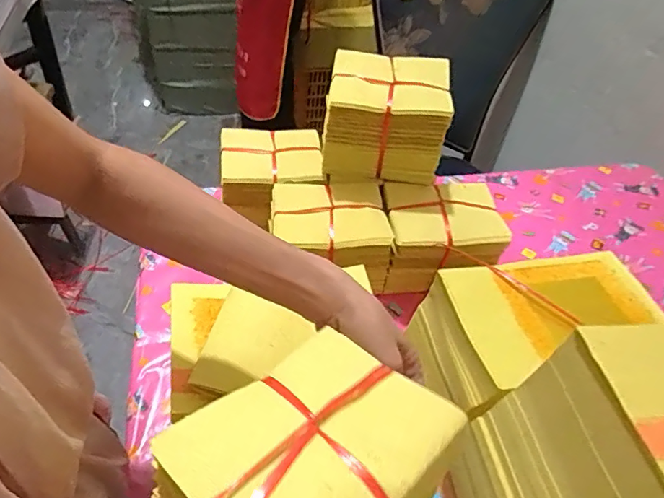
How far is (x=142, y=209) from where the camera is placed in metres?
0.380

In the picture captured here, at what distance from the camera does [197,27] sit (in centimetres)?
198.7

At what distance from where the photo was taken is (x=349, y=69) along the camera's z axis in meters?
0.702

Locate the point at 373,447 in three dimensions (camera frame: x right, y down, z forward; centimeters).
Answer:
(2.4, 12.0, 30.3)

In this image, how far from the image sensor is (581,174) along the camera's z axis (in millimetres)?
988

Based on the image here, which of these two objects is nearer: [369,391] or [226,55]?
[369,391]

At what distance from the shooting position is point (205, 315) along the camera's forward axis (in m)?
0.539

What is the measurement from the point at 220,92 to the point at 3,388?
2.235 meters

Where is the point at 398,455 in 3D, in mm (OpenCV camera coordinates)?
(38, 122, 298)

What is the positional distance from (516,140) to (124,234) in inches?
50.86

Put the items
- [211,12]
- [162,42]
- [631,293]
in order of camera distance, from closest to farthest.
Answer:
1. [631,293]
2. [211,12]
3. [162,42]

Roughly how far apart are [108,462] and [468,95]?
1.294 meters

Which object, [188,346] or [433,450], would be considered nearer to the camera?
[433,450]

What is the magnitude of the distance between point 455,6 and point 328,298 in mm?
1125

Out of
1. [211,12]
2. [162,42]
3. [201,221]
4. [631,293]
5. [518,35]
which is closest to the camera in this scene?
[201,221]

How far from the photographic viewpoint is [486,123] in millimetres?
1463

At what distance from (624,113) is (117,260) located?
1545mm

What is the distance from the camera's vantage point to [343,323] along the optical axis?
0.389m

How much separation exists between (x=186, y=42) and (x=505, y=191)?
161.6 cm

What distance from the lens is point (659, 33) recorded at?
1.074 metres

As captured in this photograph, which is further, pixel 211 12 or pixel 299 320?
pixel 211 12

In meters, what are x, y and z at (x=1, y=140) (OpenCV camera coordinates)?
(-0.192, -0.063, 0.271)

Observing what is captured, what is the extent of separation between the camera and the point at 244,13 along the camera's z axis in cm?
161.6
